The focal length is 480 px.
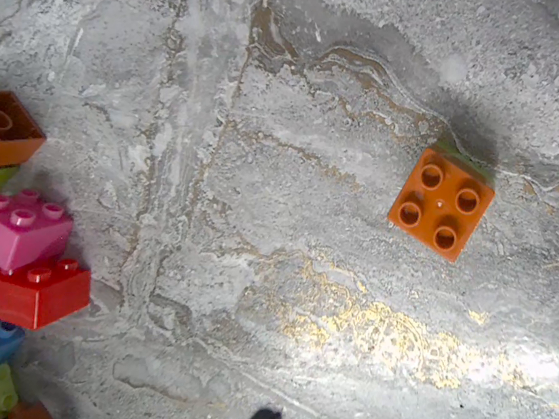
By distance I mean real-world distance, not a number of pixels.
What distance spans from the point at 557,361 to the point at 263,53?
19.5cm

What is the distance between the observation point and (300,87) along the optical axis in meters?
0.234

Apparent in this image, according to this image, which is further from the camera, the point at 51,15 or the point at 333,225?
the point at 51,15

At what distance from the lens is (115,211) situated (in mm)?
291

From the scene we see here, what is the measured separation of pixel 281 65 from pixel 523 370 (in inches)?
7.01

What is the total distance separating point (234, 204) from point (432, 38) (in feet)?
0.411

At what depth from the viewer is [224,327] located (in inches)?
10.82

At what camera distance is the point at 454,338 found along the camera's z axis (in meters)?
0.222

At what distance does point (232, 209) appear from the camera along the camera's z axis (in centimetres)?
26.1

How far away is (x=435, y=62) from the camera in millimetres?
204

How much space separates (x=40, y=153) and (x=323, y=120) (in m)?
0.160

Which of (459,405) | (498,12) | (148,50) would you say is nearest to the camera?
(498,12)

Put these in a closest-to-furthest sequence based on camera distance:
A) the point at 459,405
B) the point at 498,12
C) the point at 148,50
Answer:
the point at 498,12, the point at 459,405, the point at 148,50

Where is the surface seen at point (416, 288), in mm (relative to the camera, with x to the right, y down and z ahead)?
(66, 35, 226)

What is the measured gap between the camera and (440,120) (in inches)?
8.15

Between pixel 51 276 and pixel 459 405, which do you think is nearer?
pixel 459 405

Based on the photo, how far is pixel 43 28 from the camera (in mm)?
290

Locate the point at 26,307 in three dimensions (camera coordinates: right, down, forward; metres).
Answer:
(-0.114, 0.042, 0.282)

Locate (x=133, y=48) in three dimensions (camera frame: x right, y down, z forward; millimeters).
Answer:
(-69, -77, 269)

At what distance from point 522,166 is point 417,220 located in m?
0.062

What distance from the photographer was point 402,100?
0.213 metres

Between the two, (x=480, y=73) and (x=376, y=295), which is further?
(x=376, y=295)

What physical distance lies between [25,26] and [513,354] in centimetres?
29.4
